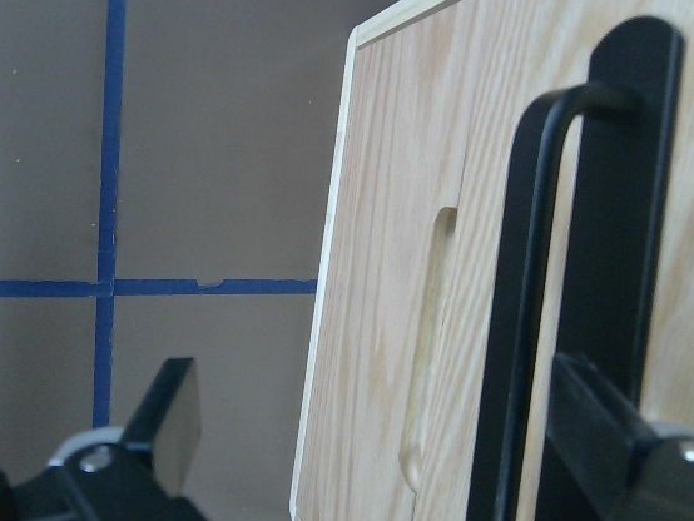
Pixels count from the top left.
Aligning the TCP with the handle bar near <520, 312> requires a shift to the right.
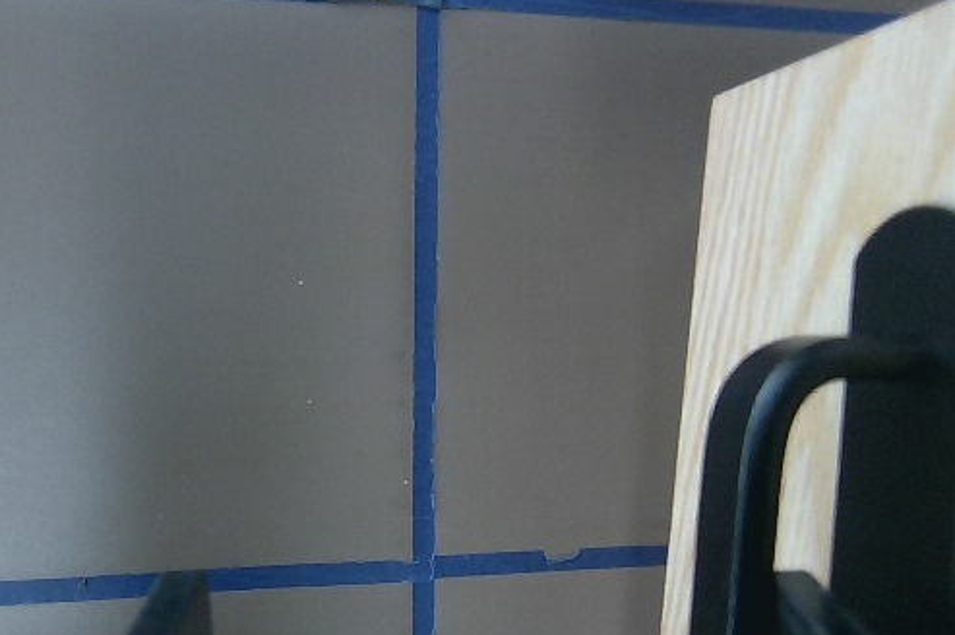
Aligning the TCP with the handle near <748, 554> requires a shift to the right.
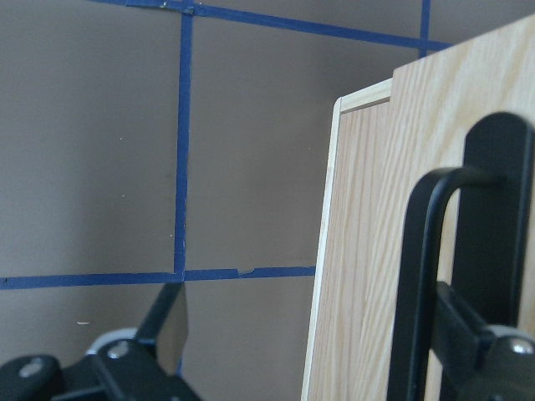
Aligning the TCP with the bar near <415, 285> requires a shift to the right.
